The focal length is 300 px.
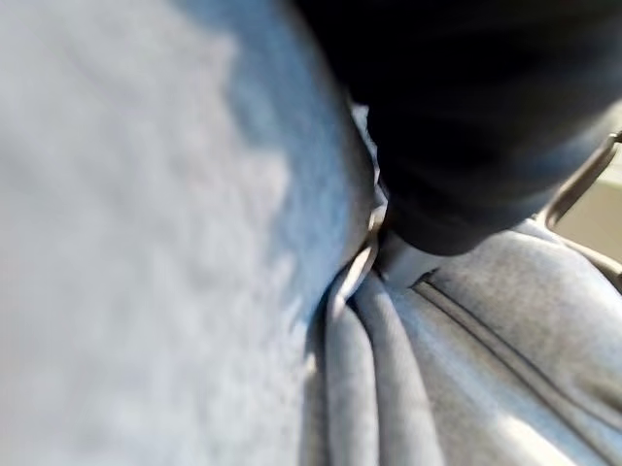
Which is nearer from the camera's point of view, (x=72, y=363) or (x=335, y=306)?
(x=72, y=363)

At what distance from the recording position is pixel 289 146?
63 mm

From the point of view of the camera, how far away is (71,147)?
0.113 feet

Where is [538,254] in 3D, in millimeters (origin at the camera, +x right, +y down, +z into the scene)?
(66, 1, 91)

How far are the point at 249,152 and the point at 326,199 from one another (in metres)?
0.026

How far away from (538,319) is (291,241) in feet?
0.243

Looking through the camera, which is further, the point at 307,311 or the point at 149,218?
the point at 307,311

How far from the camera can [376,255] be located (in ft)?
0.311

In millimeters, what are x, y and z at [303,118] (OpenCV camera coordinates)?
(-3, -31, 71)

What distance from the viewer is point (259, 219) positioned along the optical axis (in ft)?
0.197

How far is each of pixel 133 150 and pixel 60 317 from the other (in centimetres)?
2.4

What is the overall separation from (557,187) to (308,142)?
5.4 cm

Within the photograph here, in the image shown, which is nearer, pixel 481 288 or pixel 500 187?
pixel 500 187

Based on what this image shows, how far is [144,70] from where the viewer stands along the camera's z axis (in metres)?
0.043

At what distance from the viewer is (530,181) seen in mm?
57

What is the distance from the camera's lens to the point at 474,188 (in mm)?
60

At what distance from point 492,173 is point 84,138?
6.4 centimetres

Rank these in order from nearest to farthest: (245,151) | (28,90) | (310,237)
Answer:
1. (28,90)
2. (245,151)
3. (310,237)

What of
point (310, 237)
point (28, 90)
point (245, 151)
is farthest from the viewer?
point (310, 237)

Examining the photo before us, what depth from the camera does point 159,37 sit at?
44mm

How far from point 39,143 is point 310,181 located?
0.155 ft

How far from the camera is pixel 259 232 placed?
0.198ft

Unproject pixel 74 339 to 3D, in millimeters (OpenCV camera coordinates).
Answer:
(-29, 11, 36)
